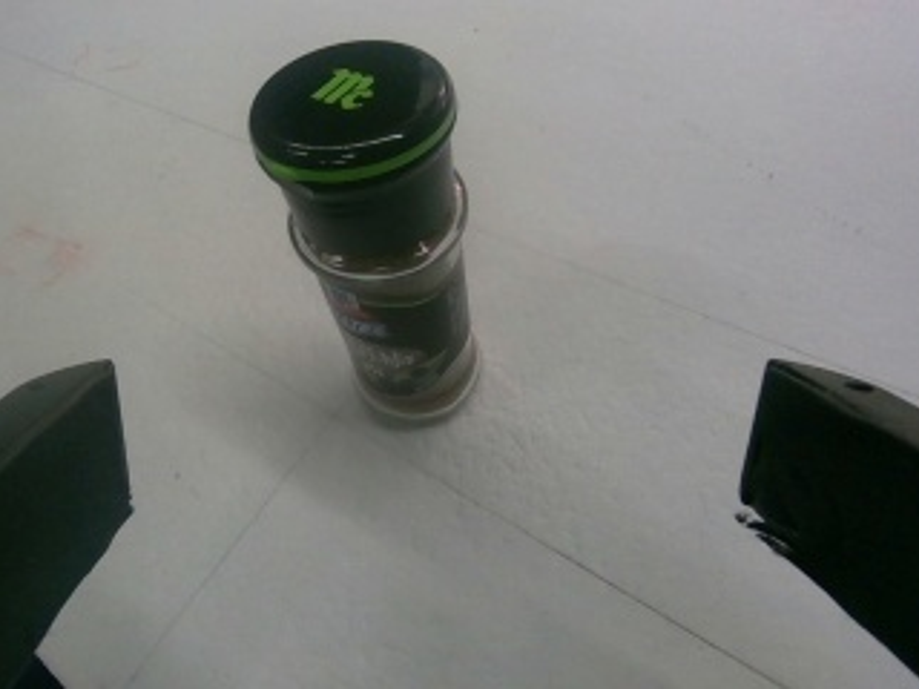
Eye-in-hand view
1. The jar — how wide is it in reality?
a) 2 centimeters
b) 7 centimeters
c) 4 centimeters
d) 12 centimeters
c
